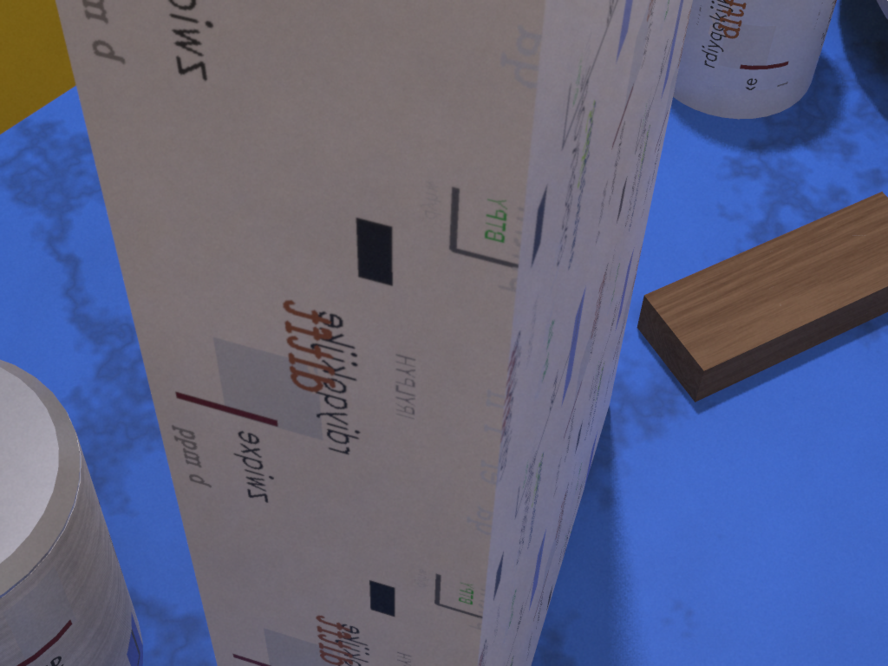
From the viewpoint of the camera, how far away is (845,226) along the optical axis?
0.499 m

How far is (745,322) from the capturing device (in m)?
0.473

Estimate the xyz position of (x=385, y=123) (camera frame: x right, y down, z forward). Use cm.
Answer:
(-0.6, -2.1, 14.6)

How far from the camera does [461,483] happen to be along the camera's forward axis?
196 millimetres

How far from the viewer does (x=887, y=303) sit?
0.494 metres

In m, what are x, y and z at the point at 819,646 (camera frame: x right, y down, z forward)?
(0.110, 0.092, 0.425)

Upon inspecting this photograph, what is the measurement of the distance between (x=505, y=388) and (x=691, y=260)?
1.137 feet

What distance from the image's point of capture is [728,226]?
521 millimetres

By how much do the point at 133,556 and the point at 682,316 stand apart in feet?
0.621

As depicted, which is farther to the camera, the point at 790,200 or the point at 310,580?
the point at 790,200

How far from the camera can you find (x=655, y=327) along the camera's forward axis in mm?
480

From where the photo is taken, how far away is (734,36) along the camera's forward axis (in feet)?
1.714

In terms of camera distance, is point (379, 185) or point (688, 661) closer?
point (379, 185)

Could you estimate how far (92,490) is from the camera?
34.7cm

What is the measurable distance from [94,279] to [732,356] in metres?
0.217

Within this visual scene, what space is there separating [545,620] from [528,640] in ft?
0.191

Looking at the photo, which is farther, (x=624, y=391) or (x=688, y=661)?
(x=624, y=391)

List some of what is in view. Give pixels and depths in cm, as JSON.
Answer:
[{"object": "block", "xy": [772, 299], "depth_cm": 47.9}]
